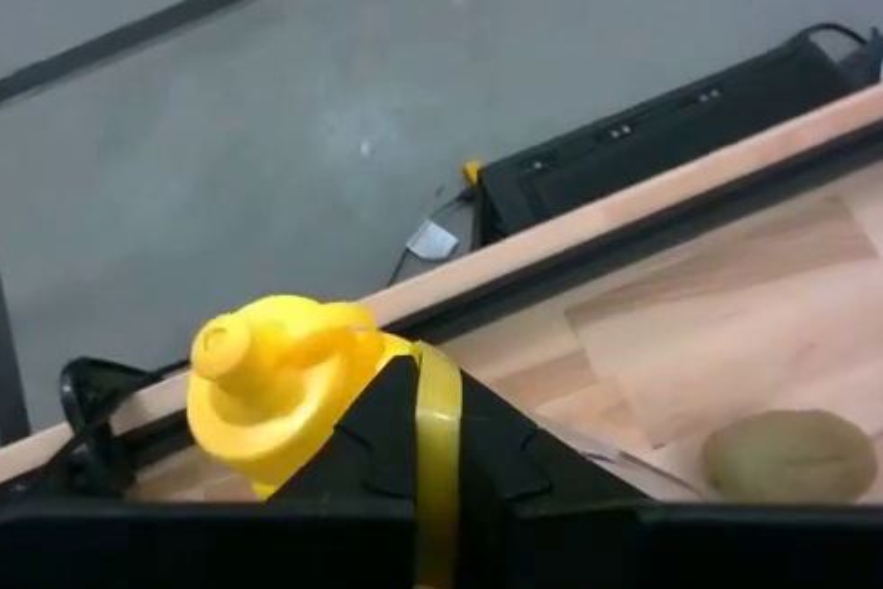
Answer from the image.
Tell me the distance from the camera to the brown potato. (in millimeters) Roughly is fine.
268mm.
